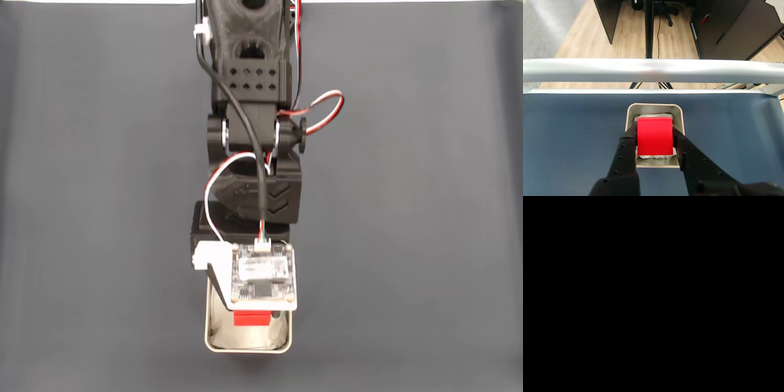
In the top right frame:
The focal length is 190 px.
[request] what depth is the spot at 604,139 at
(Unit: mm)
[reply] 250 millimeters
